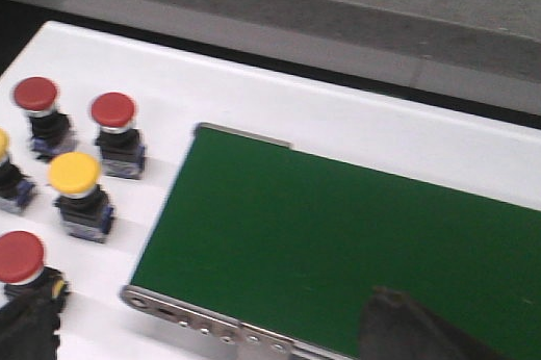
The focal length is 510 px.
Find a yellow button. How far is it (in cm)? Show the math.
Pixel: (75, 172)
Edges: (48, 173), (99, 173)
Size in pixels = 99 - 48 = 51 px
True size ≈ 3.7 cm
Distance = focal length · true size / size in pixels = 510 · 3.7 / 51 = 37.0 cm
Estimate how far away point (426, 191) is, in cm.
38.5
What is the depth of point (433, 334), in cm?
8.8
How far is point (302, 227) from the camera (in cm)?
36.0
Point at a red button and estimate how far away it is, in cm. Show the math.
Pixel: (35, 94)
Edges: (14, 94), (56, 94)
Size in pixels = 56 - 14 = 42 px
True size ≈ 3.6 cm
Distance = focal length · true size / size in pixels = 510 · 3.6 / 42 = 43.7 cm
